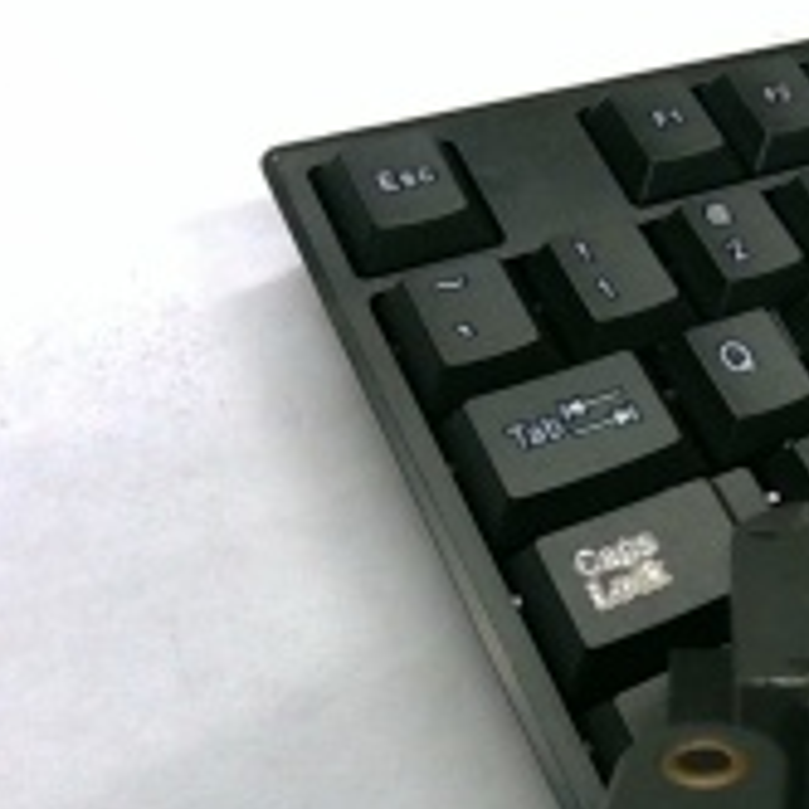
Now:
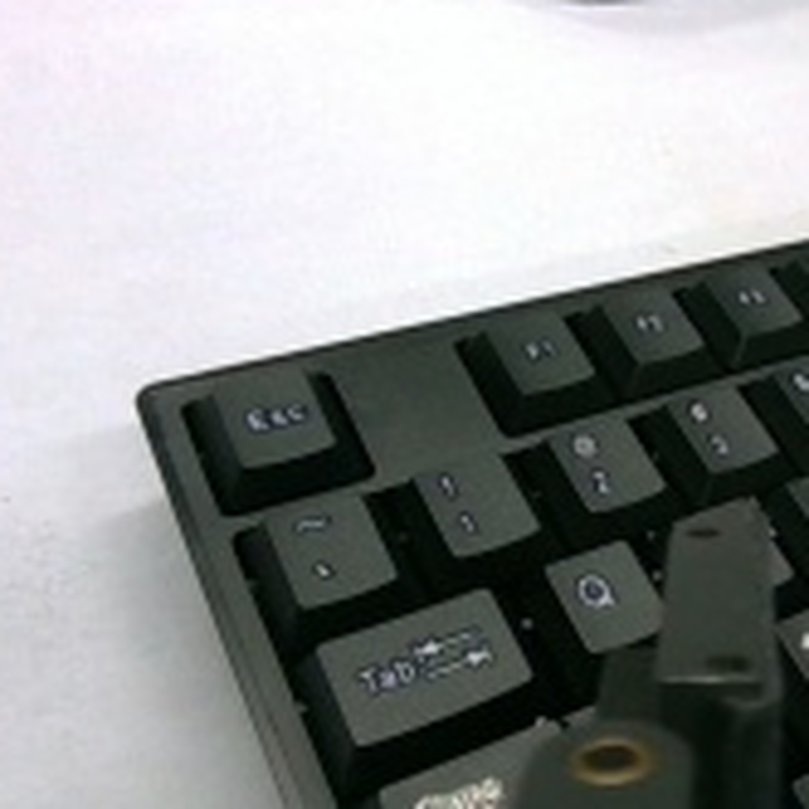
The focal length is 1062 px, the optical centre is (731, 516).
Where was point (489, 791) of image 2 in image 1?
[645, 548]
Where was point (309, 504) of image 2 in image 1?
[447, 266]
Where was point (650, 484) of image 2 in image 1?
[786, 255]
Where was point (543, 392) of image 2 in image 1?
[671, 161]
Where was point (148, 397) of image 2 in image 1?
[273, 160]
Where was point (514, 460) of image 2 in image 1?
[647, 229]
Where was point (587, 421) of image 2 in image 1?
[719, 192]
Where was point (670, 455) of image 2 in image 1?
[804, 228]
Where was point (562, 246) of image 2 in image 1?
[669, 28]
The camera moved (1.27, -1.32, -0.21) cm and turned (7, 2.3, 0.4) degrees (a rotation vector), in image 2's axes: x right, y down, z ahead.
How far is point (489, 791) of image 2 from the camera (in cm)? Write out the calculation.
Same point in image 1: (645, 548)
Lens distortion: small
Without the rotation = (645, 548) rotated by (-7, -2.3, -0.4) degrees = (601, 680)
Parallax in x = 601 − 489 = 112 px
Pixels from centre = 601 − 731 = -130 px
Depth = (focal length × move right − pixels from centre × move ahead) / parallax = (1062 × 1.27 − (-130) × (-0.21)) / 112 = (1348.74 − 27.3) / 112 = 1321.44 / 112 = 11.8 cm
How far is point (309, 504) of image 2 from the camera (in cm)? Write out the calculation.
Same point in image 1: (447, 266)
Lens distortion: small
Without the rotation = (447, 266) rotated by (-7, -2.3, -0.4) degrees = (406, 400)
Parallax in y = 400 − 504 = -104 px
Pixels from centre = 400 − 516 = -116 px
Depth = (focal length × move down − pixels from centre × move ahead) / parallax = (1062 × (-1.32) − (-116) × (-0.21)) / (-104) = (-1401.84 − 24.36) / (-104) = -1426.2 / (-104) = 13.7 cm
